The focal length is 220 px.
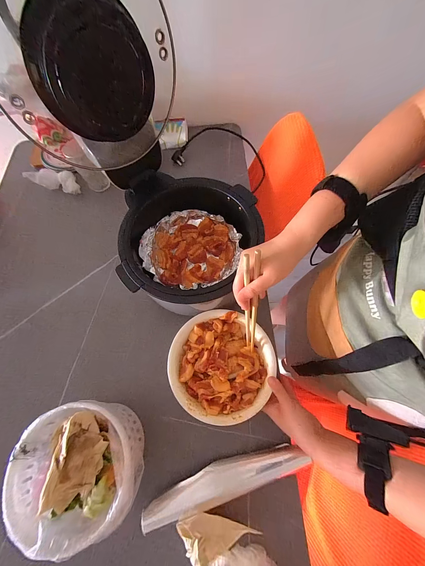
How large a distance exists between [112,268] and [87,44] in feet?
1.353

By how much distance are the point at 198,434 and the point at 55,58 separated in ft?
2.019

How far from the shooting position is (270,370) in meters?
0.402

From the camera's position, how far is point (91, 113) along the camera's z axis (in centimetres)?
30.8

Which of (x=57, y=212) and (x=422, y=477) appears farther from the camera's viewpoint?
(x=57, y=212)

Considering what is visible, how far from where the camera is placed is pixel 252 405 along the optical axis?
0.389 metres

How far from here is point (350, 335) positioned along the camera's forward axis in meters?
0.336

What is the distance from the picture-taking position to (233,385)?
15.73 inches

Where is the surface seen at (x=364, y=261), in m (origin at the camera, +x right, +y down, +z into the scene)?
(0.246, -0.035, 0.351)

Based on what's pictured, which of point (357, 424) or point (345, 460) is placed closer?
point (345, 460)

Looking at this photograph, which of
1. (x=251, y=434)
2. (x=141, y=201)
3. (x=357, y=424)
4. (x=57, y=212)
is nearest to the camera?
(x=357, y=424)

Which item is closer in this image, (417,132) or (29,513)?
(417,132)

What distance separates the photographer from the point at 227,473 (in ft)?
1.286

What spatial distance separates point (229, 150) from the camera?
718mm

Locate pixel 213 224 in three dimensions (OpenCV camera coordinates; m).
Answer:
(0.001, -0.144, 0.533)

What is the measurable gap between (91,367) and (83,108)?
46.9 centimetres

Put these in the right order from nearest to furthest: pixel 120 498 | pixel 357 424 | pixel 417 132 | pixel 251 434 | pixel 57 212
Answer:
pixel 417 132
pixel 120 498
pixel 357 424
pixel 251 434
pixel 57 212

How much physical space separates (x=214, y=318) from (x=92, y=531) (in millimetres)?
353

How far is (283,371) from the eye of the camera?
42.89 inches

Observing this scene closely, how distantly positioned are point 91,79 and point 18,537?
0.624 metres

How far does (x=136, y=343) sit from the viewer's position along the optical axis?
20.92 inches

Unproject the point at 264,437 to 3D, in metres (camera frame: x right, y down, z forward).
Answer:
(0.103, 0.303, 0.424)

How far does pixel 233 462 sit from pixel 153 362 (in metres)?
0.259
